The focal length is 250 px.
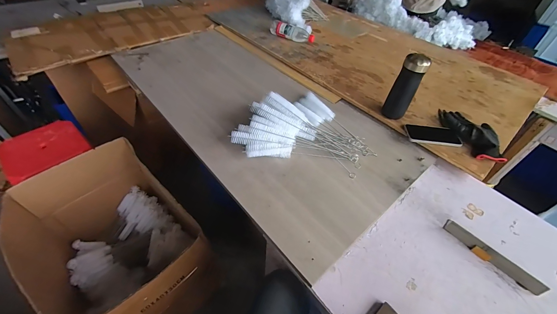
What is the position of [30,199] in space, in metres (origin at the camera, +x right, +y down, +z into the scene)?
(-0.893, 0.153, 0.902)

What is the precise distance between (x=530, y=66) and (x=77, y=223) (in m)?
2.346

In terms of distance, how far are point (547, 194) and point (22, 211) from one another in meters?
2.336

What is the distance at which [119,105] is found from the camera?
3.984ft

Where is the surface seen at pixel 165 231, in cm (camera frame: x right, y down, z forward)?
(-49.3, 32.1, 108.9)

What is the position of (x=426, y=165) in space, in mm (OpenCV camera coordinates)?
(438, 25, 740)

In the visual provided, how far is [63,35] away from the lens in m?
1.140

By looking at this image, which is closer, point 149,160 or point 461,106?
point 461,106

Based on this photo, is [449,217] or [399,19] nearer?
[449,217]

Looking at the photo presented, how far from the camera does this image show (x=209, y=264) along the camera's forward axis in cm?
110.7

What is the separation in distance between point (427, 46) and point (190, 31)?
1.227 metres

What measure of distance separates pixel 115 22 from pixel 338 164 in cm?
129.7

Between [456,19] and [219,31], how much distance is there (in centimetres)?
122.2

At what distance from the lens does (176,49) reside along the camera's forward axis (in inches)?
44.71

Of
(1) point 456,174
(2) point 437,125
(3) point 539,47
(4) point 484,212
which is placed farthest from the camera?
(3) point 539,47

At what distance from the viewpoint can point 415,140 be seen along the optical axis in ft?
2.519

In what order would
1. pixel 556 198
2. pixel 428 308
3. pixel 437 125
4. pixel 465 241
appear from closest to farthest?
pixel 428 308 < pixel 465 241 < pixel 437 125 < pixel 556 198

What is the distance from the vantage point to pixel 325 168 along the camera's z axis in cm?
70.0

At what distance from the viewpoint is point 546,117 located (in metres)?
1.037

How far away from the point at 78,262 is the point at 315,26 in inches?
60.60

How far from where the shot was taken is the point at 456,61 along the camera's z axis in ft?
3.902

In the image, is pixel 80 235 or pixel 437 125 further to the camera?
pixel 80 235

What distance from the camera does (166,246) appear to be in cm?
104.8
